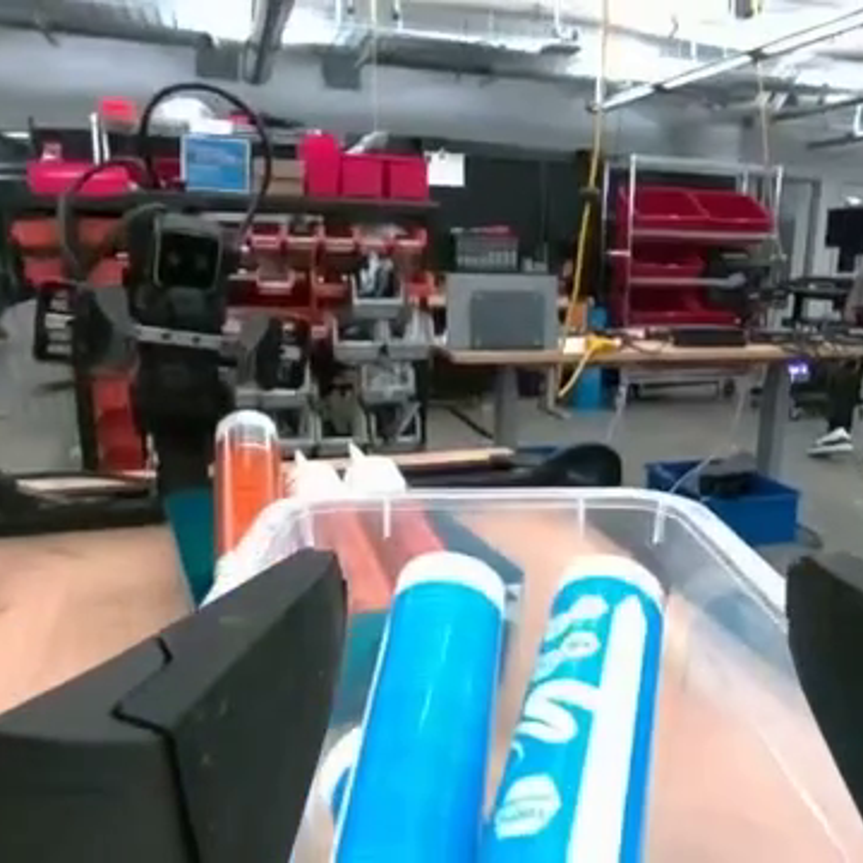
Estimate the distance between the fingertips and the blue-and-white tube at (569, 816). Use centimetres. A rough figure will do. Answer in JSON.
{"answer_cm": 14}
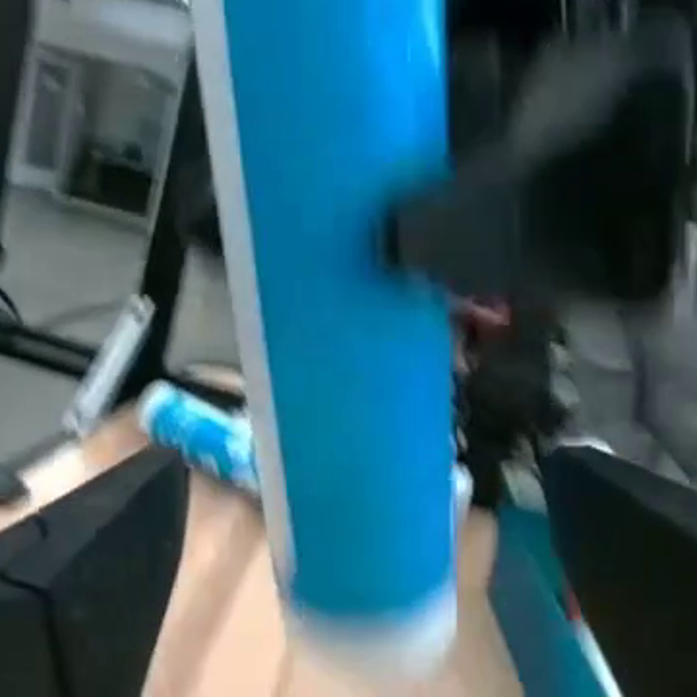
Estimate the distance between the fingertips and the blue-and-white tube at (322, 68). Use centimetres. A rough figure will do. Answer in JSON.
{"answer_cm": 7}
